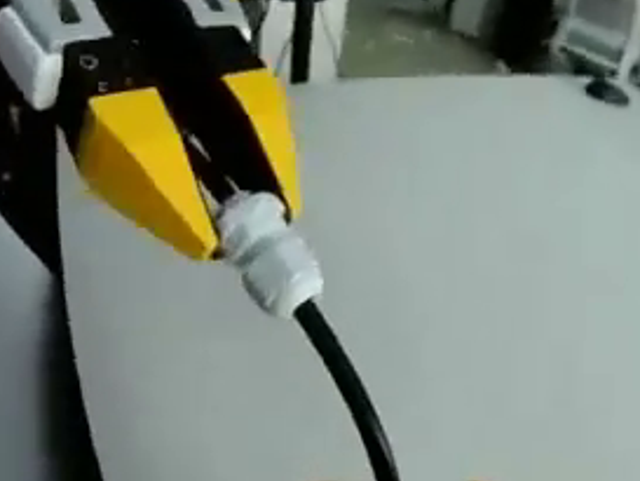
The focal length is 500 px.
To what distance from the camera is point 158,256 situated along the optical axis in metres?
0.370

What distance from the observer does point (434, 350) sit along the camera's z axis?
32.1 centimetres

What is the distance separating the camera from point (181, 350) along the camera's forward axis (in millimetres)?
303

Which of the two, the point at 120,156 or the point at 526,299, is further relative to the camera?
the point at 526,299

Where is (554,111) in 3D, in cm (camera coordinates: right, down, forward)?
(38.0, -21.6, 73.1)

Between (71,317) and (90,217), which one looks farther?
(90,217)

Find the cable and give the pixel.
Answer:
(369, 418)

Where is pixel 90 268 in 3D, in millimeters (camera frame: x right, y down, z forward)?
(-177, 21, 352)

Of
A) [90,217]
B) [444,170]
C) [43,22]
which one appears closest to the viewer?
[43,22]

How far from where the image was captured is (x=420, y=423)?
27.6 centimetres

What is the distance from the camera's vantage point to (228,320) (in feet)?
1.074

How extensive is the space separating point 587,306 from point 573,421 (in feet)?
0.409

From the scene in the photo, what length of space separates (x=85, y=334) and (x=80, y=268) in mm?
69

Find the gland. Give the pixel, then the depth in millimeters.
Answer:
(268,252), 118 millimeters

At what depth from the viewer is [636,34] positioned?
2.154 metres

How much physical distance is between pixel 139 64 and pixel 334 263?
0.273 meters

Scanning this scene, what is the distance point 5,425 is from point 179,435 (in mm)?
104

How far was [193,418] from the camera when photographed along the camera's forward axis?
26.6cm

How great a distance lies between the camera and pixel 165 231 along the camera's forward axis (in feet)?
0.392
